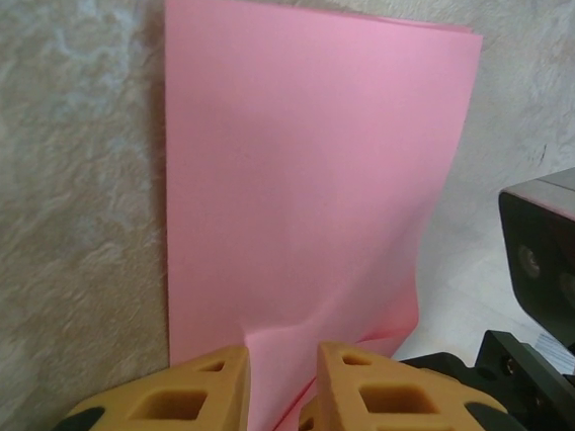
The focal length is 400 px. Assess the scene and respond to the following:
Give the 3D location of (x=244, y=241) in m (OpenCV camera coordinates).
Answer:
(-0.009, 0.005, 0.078)

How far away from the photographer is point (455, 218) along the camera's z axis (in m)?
0.158

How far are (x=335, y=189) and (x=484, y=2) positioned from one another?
7.3 centimetres

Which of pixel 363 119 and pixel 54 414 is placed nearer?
pixel 54 414

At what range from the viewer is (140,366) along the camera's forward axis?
72 millimetres

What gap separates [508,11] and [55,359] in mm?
152

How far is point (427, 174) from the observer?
0.122 meters

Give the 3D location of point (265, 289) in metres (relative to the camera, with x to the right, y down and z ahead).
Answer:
(-0.005, 0.017, 0.089)

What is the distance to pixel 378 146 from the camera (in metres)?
0.098

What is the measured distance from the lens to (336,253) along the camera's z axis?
0.103 metres

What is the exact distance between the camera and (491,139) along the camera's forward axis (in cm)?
15.5

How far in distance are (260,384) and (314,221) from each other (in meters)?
0.046

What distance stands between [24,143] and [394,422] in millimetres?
64

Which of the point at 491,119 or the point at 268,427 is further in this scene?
the point at 491,119

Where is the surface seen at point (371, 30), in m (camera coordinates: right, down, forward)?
(0.017, -0.037, 0.080)

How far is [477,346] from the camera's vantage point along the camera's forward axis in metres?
0.283

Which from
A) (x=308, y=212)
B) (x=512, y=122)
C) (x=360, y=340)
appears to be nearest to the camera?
(x=308, y=212)

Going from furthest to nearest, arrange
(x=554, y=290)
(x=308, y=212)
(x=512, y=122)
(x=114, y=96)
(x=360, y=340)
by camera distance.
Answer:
(x=512, y=122), (x=360, y=340), (x=554, y=290), (x=308, y=212), (x=114, y=96)

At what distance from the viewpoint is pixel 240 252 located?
0.079 metres

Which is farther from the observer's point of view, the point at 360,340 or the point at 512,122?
the point at 512,122

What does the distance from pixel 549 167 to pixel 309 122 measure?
22.3 cm

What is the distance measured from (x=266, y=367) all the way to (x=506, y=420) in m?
0.057

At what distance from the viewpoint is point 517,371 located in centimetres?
12.7
